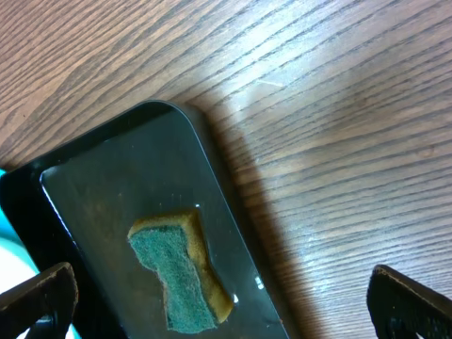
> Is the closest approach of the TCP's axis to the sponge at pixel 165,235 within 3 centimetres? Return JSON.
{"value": false}
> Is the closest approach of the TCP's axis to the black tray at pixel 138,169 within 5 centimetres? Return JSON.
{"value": false}
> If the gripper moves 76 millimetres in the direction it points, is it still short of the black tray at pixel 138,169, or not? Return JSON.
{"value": true}
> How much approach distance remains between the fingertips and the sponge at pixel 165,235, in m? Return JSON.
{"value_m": 0.106}
